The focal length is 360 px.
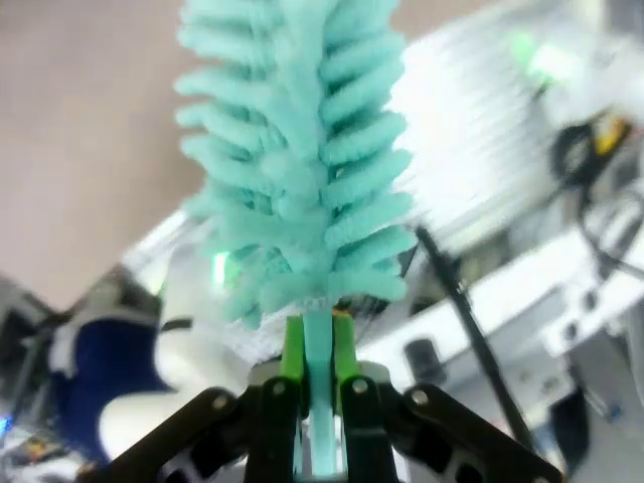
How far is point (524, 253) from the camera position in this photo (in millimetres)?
716

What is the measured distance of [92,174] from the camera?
1.307 feet

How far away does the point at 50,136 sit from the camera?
351 millimetres

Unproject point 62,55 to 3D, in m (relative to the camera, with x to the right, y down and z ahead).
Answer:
(-0.280, -0.215, 0.297)

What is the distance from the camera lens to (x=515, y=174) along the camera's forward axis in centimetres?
63.2

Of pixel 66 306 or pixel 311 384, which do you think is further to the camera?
pixel 66 306

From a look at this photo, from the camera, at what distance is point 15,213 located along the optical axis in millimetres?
393

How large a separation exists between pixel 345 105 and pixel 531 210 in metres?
0.715

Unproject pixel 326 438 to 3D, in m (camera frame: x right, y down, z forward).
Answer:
(0.005, 0.073, 0.129)

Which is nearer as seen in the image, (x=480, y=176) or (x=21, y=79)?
(x=21, y=79)

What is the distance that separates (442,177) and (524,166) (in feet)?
0.618

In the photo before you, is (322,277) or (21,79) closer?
(322,277)

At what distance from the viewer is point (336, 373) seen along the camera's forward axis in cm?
11.3

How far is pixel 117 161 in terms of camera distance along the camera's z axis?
0.397m

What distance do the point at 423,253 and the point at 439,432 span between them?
59.8 cm

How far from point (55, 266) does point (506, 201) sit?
0.823 meters

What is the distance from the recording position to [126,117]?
1.203ft

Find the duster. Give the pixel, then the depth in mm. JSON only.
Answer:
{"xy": [303, 151], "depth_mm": 99}
